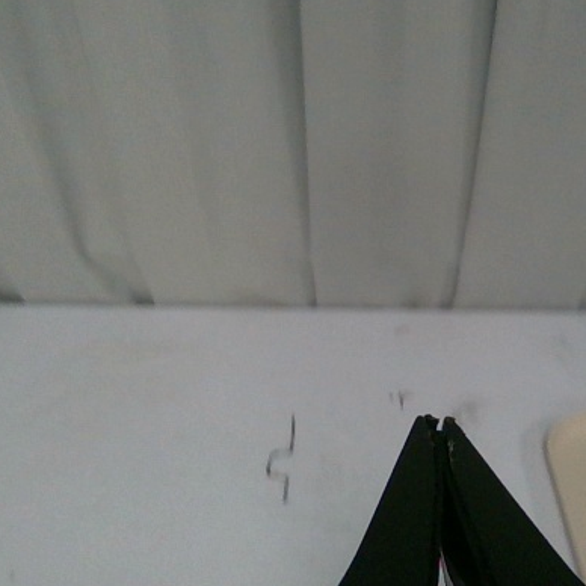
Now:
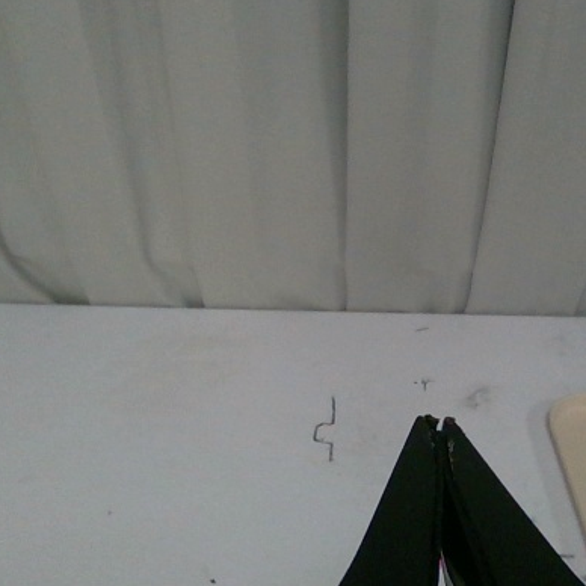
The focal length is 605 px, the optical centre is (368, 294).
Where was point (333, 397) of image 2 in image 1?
[293, 417]
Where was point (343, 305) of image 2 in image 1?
[312, 300]
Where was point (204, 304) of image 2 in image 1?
[153, 300]
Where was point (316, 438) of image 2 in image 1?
[270, 471]
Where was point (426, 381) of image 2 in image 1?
[404, 395]
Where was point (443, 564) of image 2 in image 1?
on the gripper
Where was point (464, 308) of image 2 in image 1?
[451, 302]
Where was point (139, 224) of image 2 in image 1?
[66, 212]
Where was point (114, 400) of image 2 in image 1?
[36, 423]
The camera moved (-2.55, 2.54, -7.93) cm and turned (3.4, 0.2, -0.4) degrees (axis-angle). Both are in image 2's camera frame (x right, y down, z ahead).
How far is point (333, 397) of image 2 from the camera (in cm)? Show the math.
Match in image 1: (293, 417)
Lens distortion: small
Corrected for the turn = (293, 417) rotated by (-3.4, -0.2, 0.4) degrees = (289, 454)
Disparity in y = 454 − 397 = 57 px
Pixels from centre = 454 − 294 = 160 px
Depth = (focal length × move down − pixels from centre × move ahead) ÷ disparity = (605 × 2.54 − 160 × (-7.93)) ÷ 57 = (1536.7 − (-1268.8)) ÷ 57 = 2805.5 ÷ 57 = 49.2 cm
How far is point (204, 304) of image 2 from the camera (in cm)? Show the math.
Match in image 1: (153, 300)
Lens distortion: small
Corrected for the turn = (153, 300) rotated by (-3.4, -0.2, 0.4) degrees = (150, 334)
Disparity in x = 150 − 204 = -54 px
Pixels from centre = 150 − 368 = -218 px
Depth = (focal length × move right − pixels from centre × move ahead) ÷ disparity = (605 × (-2.55) − (-218) × (-7.93)) ÷ (-54) = (-1542.75 − 1728.74) ÷ (-54) = -3271.49 ÷ (-54) = 60.6 cm
